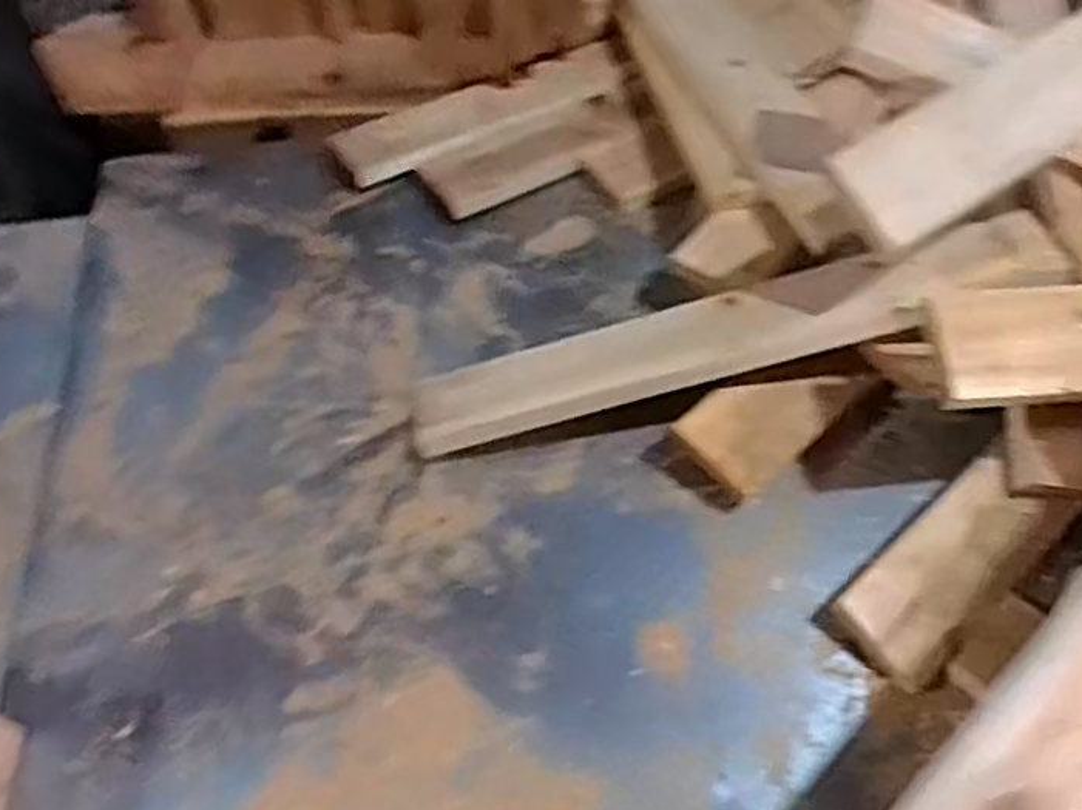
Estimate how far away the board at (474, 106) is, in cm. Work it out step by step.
Edges: (342, 163), (616, 62)
Physical size ~ 31.3 cm
Size in pixels = sqrt((616 - 342)**2 + (163 - 62)**2) = 292 px
Focal length ~ 910 px
Distance = focal length * physical size / size in pixels = 910 * 31.3 / 292 = 97.5 cm
